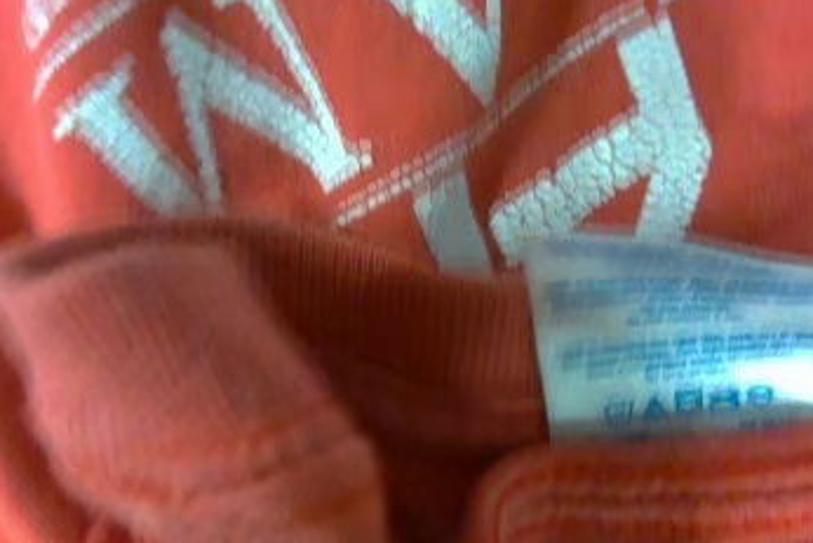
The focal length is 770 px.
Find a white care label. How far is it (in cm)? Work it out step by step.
Position in the image: (691, 332)
Edges: (707, 243), (707, 428)
Size in the image = 428 − 243 = 185 px
Actual size ≈ 3.0 cm
Depth = focal length × actual size / size in the image = 770 × 3.0 / 185 = 12.5 cm
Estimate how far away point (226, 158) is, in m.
0.12
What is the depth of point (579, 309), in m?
0.12
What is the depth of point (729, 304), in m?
0.12
